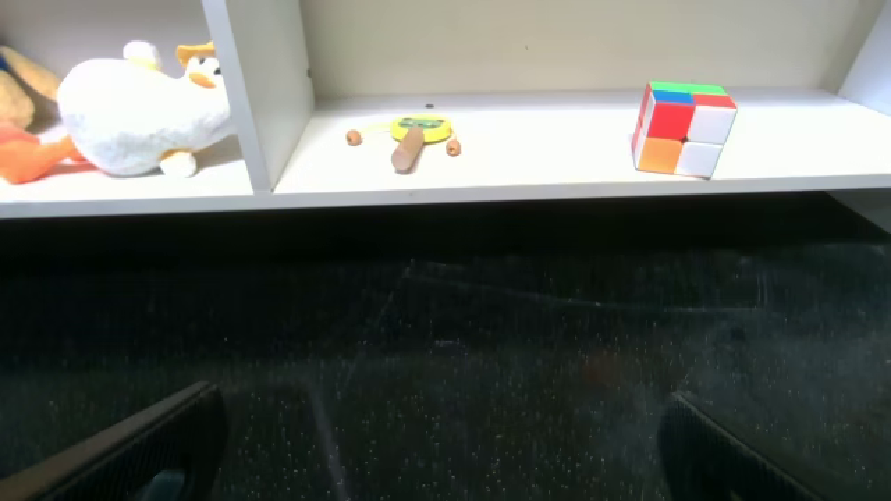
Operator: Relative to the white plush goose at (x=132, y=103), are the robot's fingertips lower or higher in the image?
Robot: lower
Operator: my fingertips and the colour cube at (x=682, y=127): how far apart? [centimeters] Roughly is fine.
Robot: 27cm
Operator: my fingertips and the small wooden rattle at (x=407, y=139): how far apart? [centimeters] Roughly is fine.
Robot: 27cm
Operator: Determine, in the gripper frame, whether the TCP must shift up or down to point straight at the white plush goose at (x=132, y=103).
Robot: up
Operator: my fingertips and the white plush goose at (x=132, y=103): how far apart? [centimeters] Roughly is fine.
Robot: 30cm
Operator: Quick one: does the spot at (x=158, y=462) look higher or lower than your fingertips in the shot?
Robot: lower
